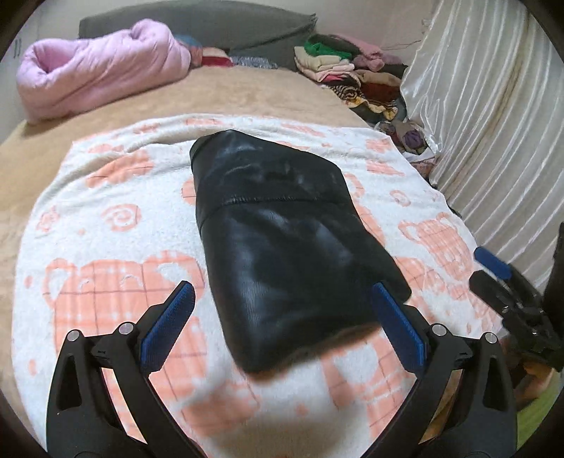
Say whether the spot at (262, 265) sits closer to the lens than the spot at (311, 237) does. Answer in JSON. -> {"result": true}
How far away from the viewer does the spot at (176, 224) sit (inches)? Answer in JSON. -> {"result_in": 11.5}
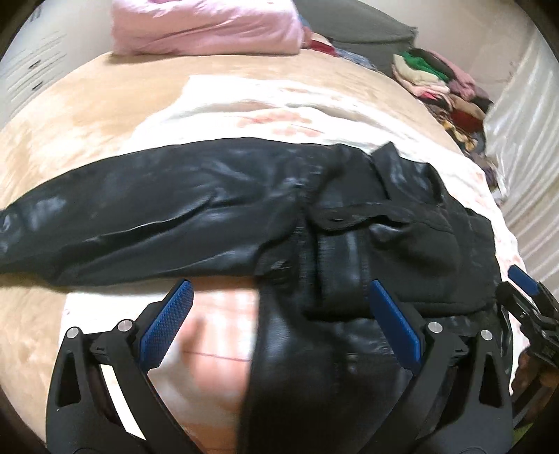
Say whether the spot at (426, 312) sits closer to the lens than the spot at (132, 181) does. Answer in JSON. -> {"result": true}
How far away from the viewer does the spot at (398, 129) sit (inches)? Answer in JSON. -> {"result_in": 18.8}
